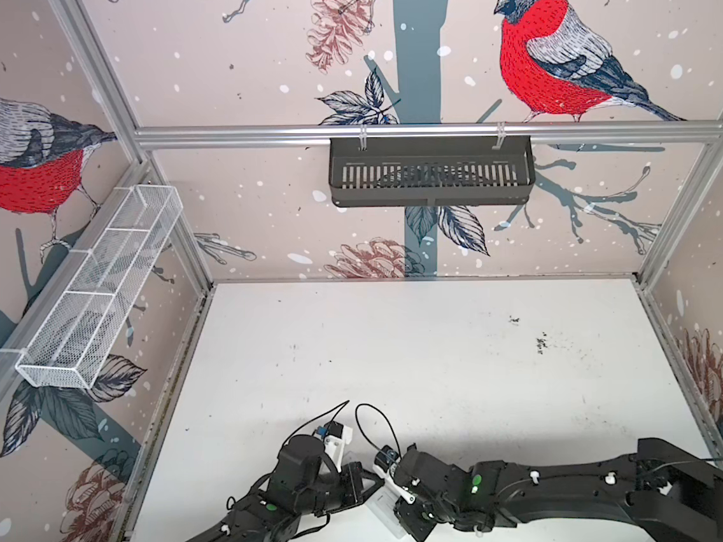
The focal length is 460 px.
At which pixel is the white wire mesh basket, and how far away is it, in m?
(71, 341), 0.729 m
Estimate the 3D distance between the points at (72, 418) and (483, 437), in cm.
76.0
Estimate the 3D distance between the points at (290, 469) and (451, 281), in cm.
75.3
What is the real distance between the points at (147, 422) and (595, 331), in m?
1.063
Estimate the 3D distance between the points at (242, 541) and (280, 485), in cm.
11.4
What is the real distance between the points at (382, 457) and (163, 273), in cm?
73.7
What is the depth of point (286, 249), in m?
1.237
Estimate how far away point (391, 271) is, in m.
1.281
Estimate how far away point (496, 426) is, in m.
0.972
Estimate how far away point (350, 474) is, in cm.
75.3
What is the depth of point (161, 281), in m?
1.123
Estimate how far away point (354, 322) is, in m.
1.160
